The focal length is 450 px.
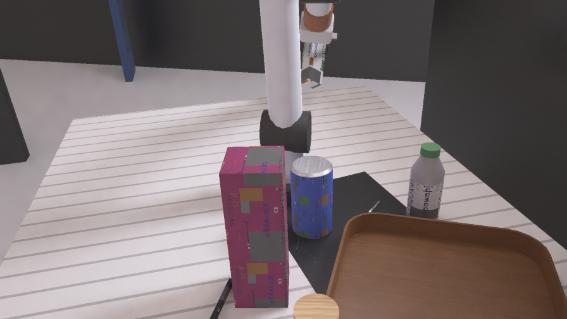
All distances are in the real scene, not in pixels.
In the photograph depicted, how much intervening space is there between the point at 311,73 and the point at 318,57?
55 millimetres

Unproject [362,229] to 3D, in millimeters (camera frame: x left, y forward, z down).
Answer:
(-128, 734, 114)

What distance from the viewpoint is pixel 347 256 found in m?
0.68

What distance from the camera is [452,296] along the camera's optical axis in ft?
1.98

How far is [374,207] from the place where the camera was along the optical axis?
0.79 meters

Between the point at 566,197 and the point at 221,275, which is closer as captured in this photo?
the point at 221,275

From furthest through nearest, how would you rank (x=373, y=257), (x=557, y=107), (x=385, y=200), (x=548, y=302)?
1. (x=557, y=107)
2. (x=385, y=200)
3. (x=373, y=257)
4. (x=548, y=302)

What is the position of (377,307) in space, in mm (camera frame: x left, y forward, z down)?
(-123, 591, 195)

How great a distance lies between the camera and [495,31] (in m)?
1.08

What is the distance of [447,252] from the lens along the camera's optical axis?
2.242 feet

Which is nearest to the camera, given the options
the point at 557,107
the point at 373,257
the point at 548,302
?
the point at 548,302

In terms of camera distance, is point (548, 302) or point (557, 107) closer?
point (548, 302)

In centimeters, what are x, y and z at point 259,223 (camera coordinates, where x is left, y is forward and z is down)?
(2.8, 53.7, 7.7)

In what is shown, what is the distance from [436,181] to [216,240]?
1.192 ft

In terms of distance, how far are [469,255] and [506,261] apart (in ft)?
0.17

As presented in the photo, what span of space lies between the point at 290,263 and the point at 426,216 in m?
0.24

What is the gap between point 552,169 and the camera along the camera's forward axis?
0.96 metres

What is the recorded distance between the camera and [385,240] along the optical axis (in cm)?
71.3

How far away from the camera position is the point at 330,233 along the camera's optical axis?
0.74 metres

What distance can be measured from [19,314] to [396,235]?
1.825ft

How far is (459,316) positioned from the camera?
0.57 meters

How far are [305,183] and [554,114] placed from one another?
1.984ft
